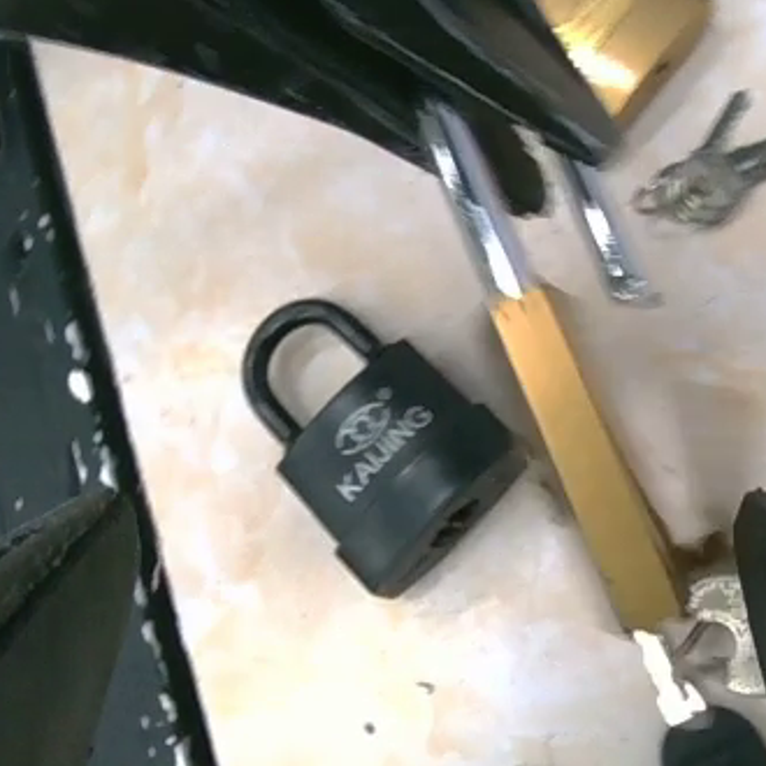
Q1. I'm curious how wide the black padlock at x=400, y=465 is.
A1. Roughly 5.0 cm

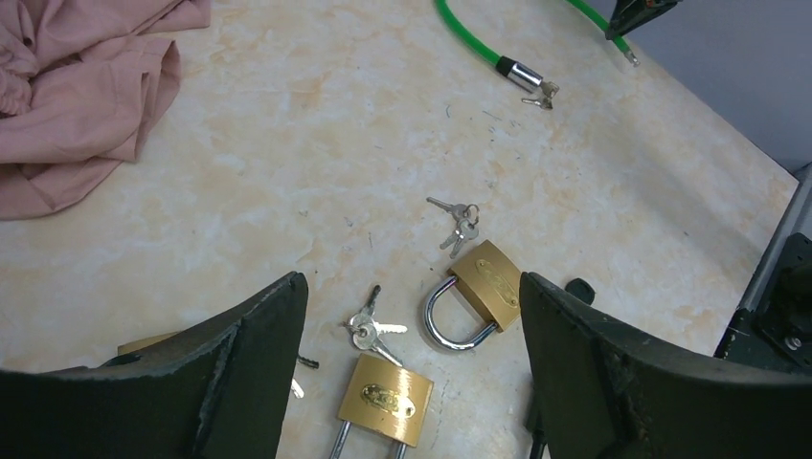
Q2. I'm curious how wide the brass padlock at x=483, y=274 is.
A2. Roughly 6.2 cm

